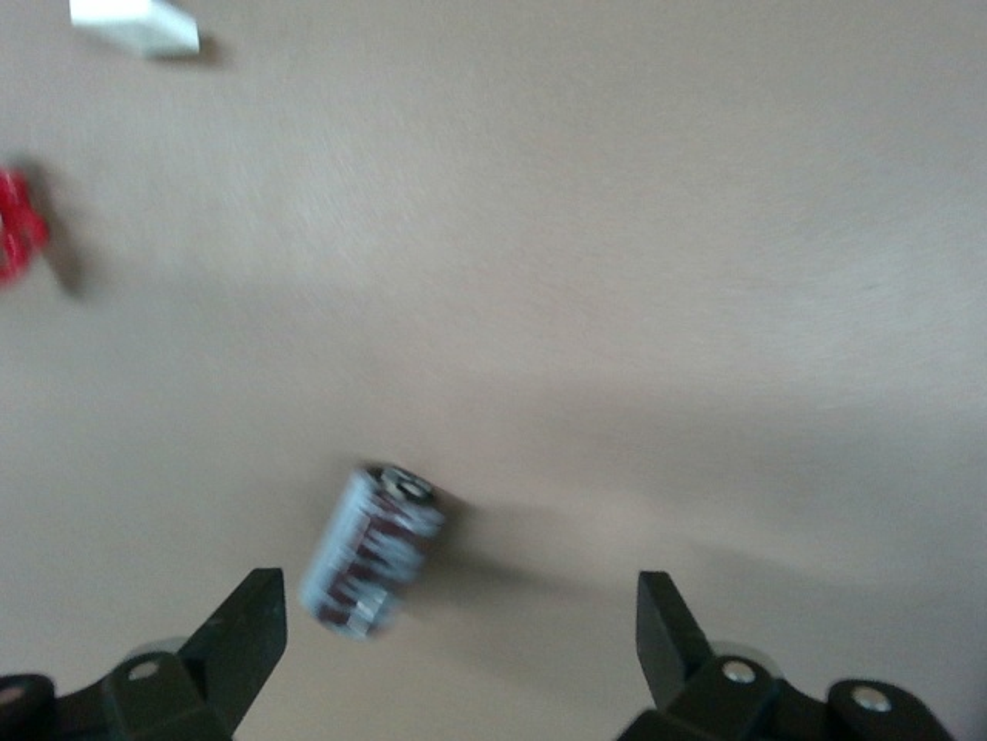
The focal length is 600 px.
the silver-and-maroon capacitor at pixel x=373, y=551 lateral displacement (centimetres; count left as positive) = 2.7
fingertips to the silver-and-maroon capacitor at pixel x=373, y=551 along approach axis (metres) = 0.014
